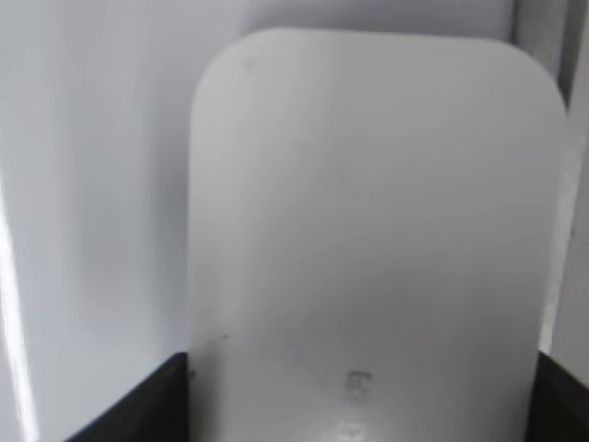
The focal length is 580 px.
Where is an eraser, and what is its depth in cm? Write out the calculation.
Location: (373, 179)
Opposite edges: (192, 301), (543, 301)
Apparent size = 543 - 192 = 351 px
Real size ~ 6.0 cm
Distance = focal length * real size / apparent size = 580 * 6.0 / 351 = 9.9 cm
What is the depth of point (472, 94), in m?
0.09
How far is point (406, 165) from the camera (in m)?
0.10
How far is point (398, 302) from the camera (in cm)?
10.0
